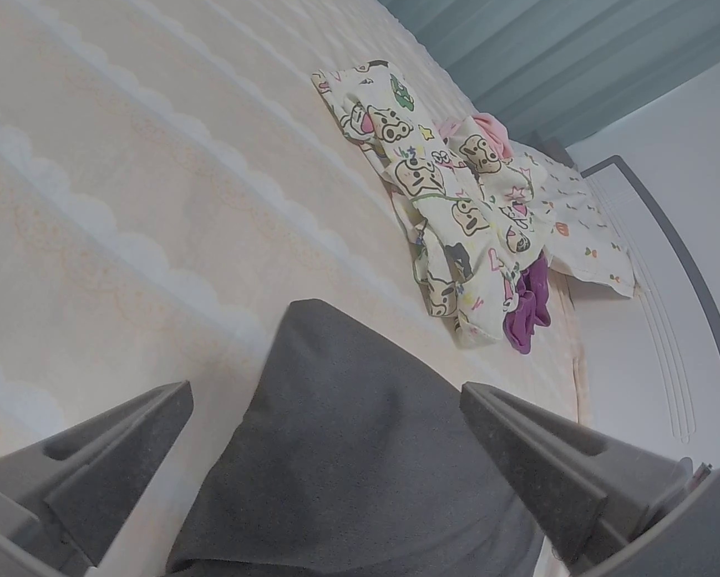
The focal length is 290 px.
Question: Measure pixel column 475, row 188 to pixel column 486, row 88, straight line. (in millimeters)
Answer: about 1342 millimeters

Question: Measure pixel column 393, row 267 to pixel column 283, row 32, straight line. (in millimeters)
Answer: about 282 millimeters

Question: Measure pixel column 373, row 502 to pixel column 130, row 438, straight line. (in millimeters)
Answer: about 110 millimeters

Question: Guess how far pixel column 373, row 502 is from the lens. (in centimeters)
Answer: about 12.0 centimeters

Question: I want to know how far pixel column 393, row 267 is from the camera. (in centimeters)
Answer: about 23.6 centimeters

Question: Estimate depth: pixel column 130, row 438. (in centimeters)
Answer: about 5.3 centimeters

